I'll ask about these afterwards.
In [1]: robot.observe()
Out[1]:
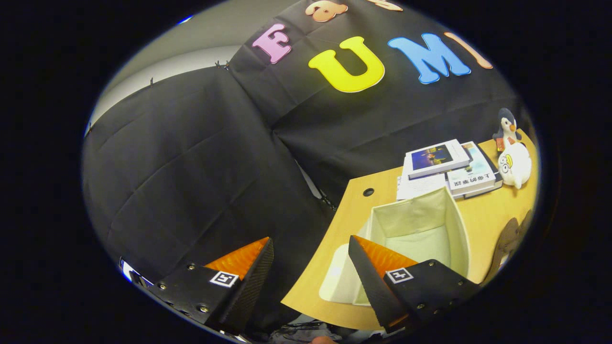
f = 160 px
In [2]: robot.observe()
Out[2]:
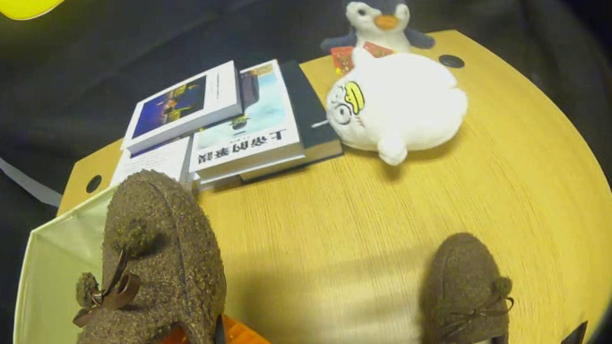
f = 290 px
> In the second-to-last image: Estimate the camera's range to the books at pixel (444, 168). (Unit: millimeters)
369
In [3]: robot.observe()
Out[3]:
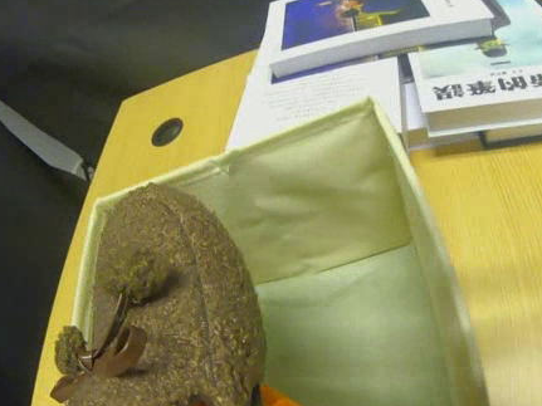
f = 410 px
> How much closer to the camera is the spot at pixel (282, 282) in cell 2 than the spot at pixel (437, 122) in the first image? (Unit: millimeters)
184
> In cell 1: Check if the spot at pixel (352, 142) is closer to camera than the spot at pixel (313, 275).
No.
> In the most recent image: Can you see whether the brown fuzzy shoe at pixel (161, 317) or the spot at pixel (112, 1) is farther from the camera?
spot at pixel (112, 1)
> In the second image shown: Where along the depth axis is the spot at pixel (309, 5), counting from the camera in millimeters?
594
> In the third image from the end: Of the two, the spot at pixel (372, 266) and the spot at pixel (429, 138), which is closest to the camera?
spot at pixel (372, 266)
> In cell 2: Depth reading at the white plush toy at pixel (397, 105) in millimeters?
350
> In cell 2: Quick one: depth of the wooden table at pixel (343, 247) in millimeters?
346
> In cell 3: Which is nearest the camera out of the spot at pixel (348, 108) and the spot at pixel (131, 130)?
spot at pixel (348, 108)
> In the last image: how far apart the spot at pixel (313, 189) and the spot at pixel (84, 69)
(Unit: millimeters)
681
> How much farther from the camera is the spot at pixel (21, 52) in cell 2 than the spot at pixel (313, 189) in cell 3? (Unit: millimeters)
173
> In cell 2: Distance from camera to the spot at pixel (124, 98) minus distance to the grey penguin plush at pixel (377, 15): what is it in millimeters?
294
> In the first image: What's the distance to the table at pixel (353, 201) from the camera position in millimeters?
713
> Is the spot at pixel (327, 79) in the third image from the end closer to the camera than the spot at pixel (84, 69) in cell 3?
Yes.
